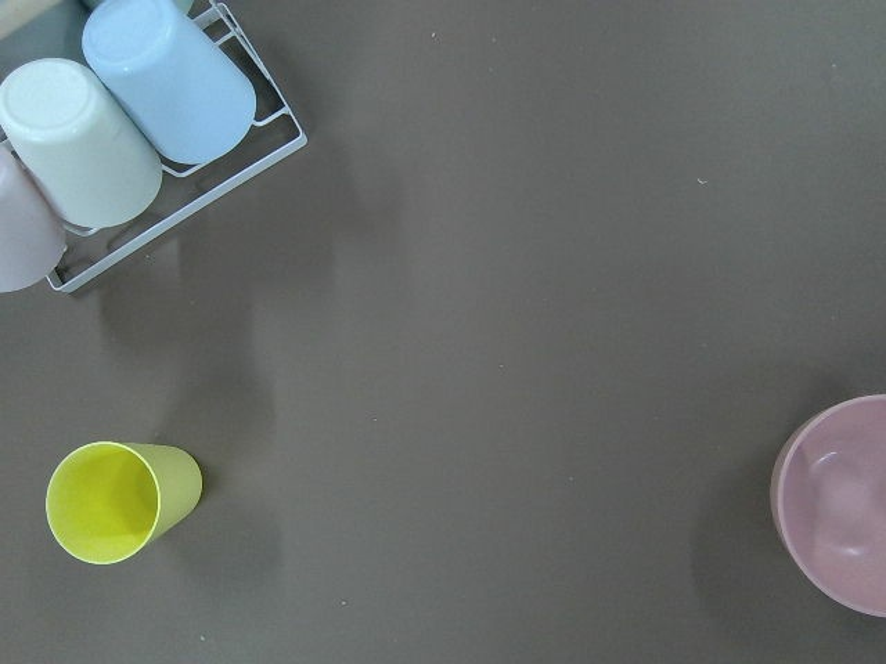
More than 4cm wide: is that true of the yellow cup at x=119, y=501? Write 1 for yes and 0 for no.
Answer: 1
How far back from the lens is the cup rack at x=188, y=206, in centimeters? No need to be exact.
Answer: Its depth is about 48cm.
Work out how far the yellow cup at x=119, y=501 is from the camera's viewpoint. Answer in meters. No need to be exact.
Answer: About 0.45m from the camera.
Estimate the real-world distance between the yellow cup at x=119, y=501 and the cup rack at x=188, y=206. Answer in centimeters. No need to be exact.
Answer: My estimate is 22cm.
